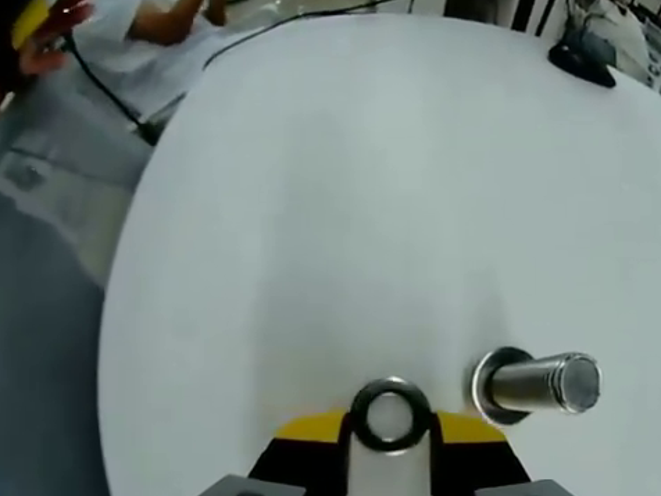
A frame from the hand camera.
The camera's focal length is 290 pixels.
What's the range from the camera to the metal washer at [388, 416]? approximately 11.2 centimeters
